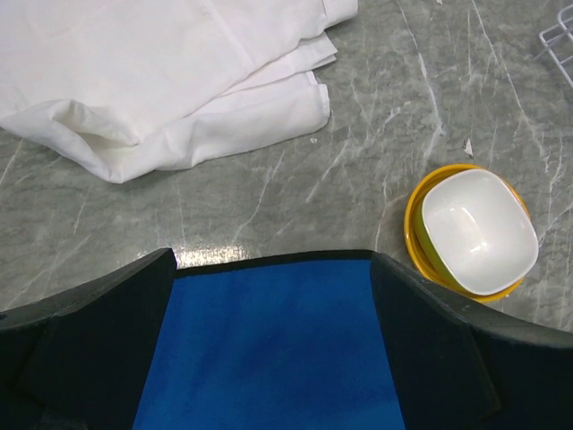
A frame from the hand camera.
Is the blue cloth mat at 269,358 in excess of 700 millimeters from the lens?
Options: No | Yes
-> No
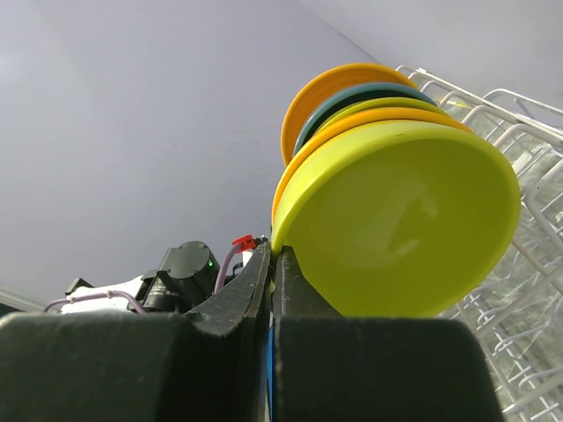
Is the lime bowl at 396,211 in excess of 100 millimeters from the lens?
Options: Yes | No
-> Yes
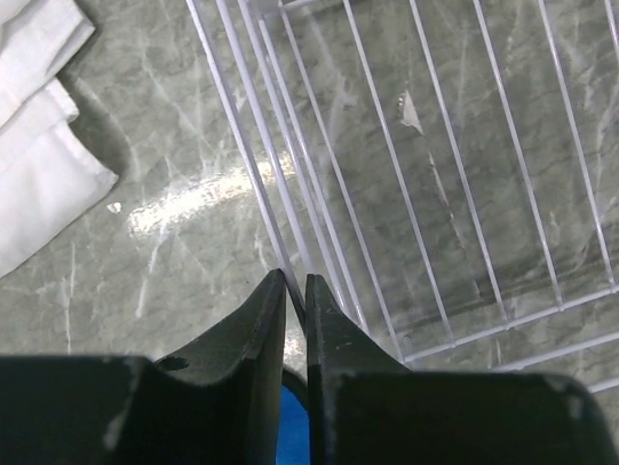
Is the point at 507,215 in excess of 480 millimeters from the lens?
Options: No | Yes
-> No
